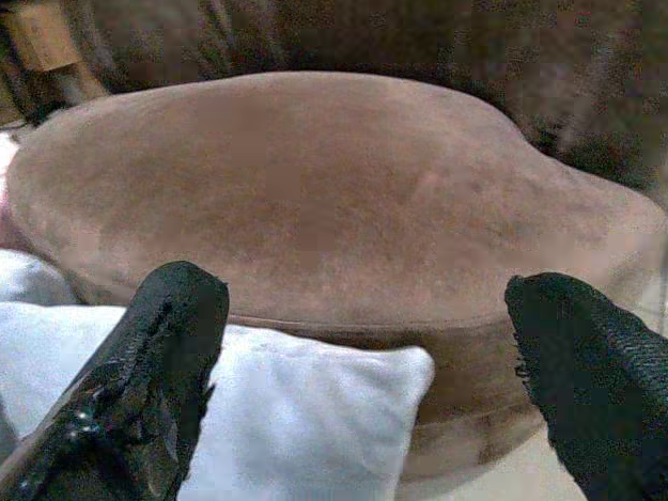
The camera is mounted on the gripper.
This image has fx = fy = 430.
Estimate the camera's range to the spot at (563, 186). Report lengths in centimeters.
Its depth is about 37.5 cm.
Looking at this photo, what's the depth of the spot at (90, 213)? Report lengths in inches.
Its depth is about 15.0 in.
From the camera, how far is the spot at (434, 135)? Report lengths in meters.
Roughly 0.432 m from the viewpoint.
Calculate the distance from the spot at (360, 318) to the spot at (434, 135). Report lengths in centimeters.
Somewhere around 22.8 cm.
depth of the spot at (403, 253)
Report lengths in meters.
0.312 m.
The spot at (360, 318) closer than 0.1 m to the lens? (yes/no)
No.
